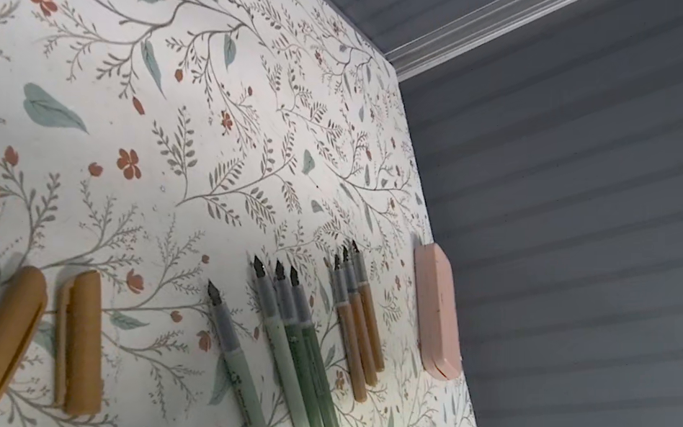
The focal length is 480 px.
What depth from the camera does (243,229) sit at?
328 mm

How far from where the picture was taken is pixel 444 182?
2.767 feet

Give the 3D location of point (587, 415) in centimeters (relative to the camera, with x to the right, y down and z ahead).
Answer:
(35.2, 28.0, 73.9)

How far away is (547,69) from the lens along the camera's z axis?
0.798 meters

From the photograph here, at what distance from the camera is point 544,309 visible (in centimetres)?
77.2

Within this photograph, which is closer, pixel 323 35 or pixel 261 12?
pixel 261 12

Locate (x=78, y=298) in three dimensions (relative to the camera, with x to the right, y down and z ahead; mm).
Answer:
(-111, 33, 187)

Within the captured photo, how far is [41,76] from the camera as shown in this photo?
0.696 ft

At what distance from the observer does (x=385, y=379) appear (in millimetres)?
480

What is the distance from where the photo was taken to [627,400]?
28.42 inches

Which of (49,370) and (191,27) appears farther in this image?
(191,27)

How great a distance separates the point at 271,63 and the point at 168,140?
0.575 feet

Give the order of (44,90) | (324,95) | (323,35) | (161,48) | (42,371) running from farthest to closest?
(323,35) → (324,95) → (161,48) → (44,90) → (42,371)

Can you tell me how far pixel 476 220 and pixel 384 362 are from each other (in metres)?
0.391

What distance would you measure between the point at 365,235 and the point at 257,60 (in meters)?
0.211

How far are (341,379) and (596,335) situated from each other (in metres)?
0.501

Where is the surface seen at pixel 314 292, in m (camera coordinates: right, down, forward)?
(-0.024, 0.062, 0.396)

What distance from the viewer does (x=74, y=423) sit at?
0.587ft

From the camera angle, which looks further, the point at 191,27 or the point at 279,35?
the point at 279,35

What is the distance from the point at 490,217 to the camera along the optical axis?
0.812m

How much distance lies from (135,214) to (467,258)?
659mm

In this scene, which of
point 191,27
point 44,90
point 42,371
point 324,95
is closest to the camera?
point 42,371

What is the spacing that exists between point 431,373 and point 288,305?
0.324 m
